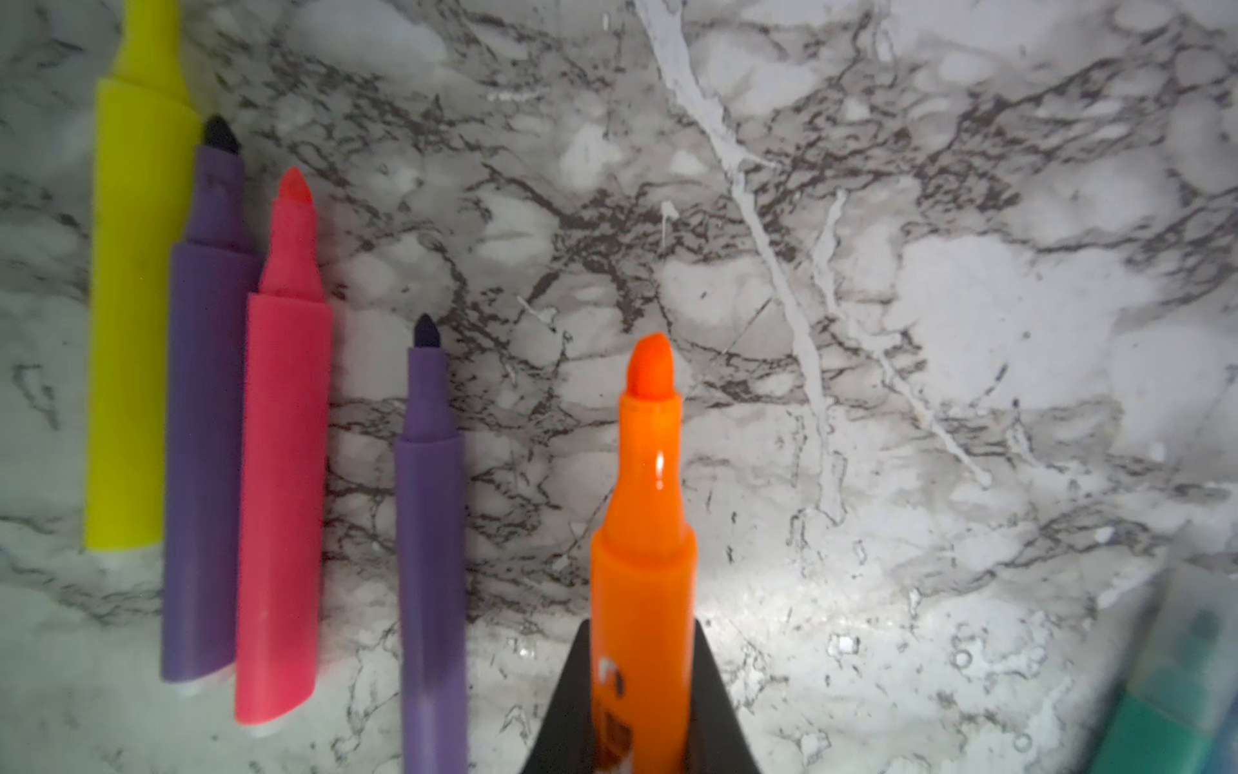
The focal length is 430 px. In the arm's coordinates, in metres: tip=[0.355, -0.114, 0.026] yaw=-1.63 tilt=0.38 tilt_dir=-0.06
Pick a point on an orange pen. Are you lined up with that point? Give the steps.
Orange pen: at (642, 573)
Spot straight below the gripper: (633, 592)
Gap right in the picture ~ 0.001 m
Gap up in the picture ~ 0.032 m
Picture right, in the arm's axes = (cos(yaw), sin(yaw)) = (cos(-1.63), sin(-1.63)) = (-0.059, -0.998)
Picture up, in the arm's axes = (-sin(yaw), cos(yaw)) = (0.998, -0.059)
Move = gap right * picture right + gap up * picture up = 0.001 * (-0.059, -0.998) + 0.032 * (0.998, -0.059) = (0.032, -0.003) m
Goal = tip + move = (0.355, -0.114) + (0.032, -0.003) = (0.387, -0.117) m
Length of the move = sqrt(0.032**2 + (-0.003)**2) = 0.032 m
Lined up (within 0.02 m)? 0.032 >= 0.02, so no
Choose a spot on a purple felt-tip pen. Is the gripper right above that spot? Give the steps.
Purple felt-tip pen: at (432, 444)
Spot straight below the gripper: (633, 592)
Gap right in the picture ~ -0.045 m
Gap up in the picture ~ 0.040 m
Picture right, in the arm's axes = (cos(yaw), sin(yaw)) = (cos(-1.63), sin(-1.63)) = (-0.059, -0.998)
Picture up, in the arm's axes = (-sin(yaw), cos(yaw)) = (0.998, -0.059)
Move = gap right * picture right + gap up * picture up = -0.045 * (-0.059, -0.998) + 0.040 * (0.998, -0.059) = (0.043, 0.043) m
Goal = tip + move = (0.355, -0.114) + (0.043, 0.043) = (0.398, -0.071) m
Length of the move = sqrt(0.043**2 + 0.043**2) = 0.061 m
Lined up (within 0.02 m)? 0.061 >= 0.02, so no
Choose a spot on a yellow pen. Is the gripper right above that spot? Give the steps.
Yellow pen: at (148, 133)
Spot straight below the gripper: (633, 592)
Gap right in the picture ~ -0.100 m
Gap up in the picture ~ 0.101 m
Picture right, in the arm's axes = (cos(yaw), sin(yaw)) = (cos(-1.63), sin(-1.63)) = (-0.059, -0.998)
Picture up, in the arm's axes = (-sin(yaw), cos(yaw)) = (0.998, -0.059)
Move = gap right * picture right + gap up * picture up = -0.100 * (-0.059, -0.998) + 0.101 * (0.998, -0.059) = (0.107, 0.094) m
Goal = tip + move = (0.355, -0.114) + (0.107, 0.094) = (0.462, -0.020) m
Length of the move = sqrt(0.107**2 + 0.094**2) = 0.142 m
Lined up (within 0.02 m)? 0.142 >= 0.02, so no
